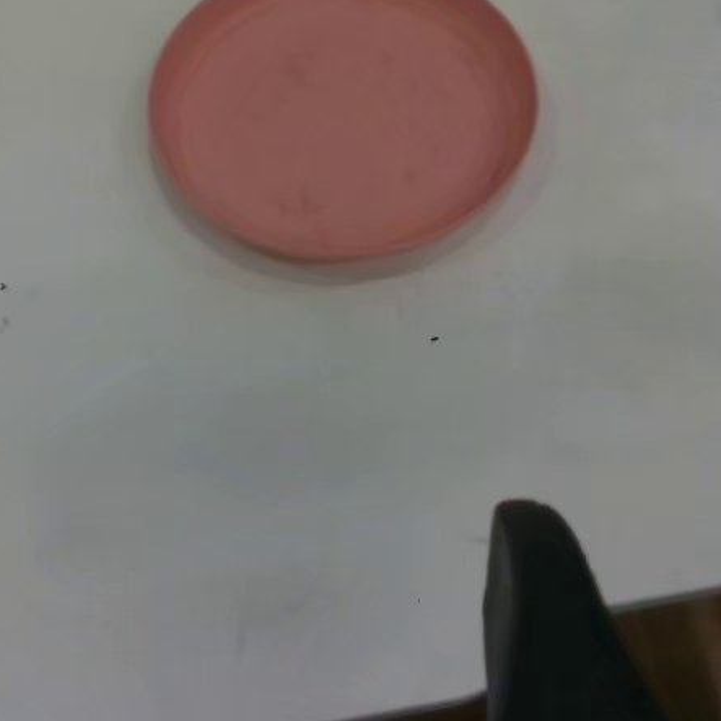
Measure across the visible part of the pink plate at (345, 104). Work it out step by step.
True size ≈ 19.6 cm
Opposite edges: (150, 107), (536, 107)
Size in the image = 536 - 150 = 386 px
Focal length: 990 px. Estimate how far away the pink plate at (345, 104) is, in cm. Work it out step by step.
Distance from the camera = focal length · true size / size in the image = 990 · 19.6 / 386 = 50.3 cm
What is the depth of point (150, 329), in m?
0.477
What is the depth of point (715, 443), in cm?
43.7
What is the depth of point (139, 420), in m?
0.456
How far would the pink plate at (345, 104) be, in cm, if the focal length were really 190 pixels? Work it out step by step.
Distance from the camera = focal length · true size / size in the image = 190 · 19.6 / 386 = 9.6 cm
